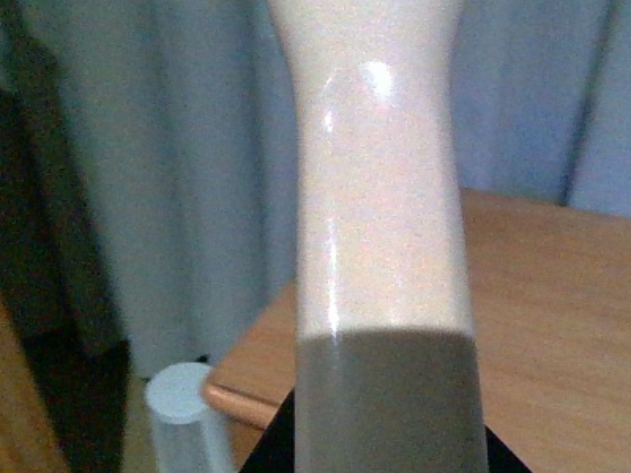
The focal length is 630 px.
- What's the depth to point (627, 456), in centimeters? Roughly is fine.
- 40 centimeters
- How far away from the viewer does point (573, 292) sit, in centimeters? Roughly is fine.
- 55 centimeters
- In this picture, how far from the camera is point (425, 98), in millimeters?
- 91 millimeters
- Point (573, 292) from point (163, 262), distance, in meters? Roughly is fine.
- 0.55 meters
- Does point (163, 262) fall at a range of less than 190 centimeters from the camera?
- Yes
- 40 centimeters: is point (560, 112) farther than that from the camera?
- Yes
